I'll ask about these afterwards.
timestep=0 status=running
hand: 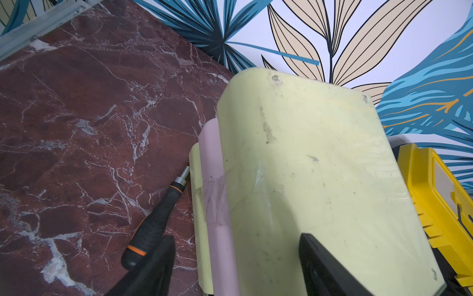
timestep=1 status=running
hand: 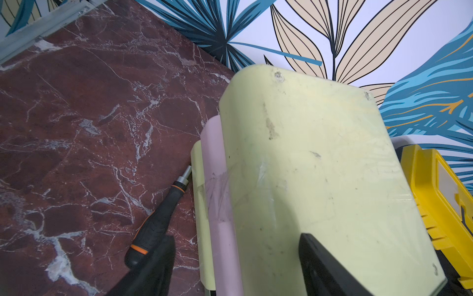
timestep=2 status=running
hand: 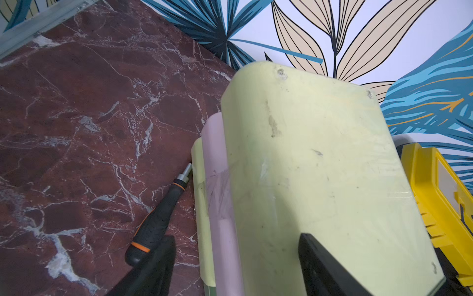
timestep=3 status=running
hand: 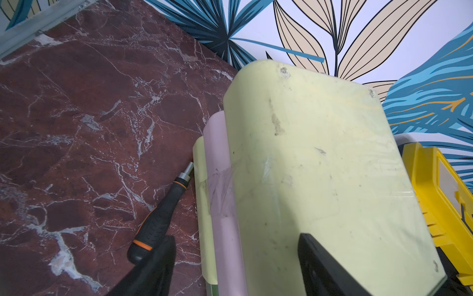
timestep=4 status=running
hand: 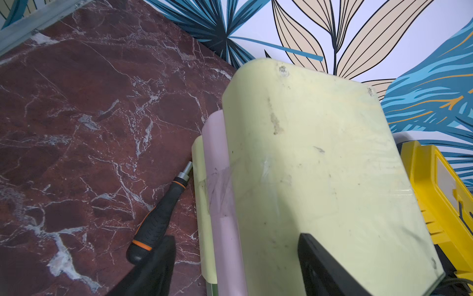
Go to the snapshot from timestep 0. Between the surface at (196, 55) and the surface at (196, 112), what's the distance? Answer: 154 mm
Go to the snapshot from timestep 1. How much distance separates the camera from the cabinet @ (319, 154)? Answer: 125 mm
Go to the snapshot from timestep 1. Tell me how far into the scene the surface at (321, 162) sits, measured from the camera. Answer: 124 mm
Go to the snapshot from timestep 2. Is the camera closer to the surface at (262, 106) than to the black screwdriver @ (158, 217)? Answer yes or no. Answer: yes
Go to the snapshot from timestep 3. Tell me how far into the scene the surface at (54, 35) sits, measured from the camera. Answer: 283 mm
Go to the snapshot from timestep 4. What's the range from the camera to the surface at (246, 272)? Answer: 123 mm
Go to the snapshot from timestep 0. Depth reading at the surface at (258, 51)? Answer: 389 mm
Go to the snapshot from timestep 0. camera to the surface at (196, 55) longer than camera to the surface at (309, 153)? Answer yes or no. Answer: yes
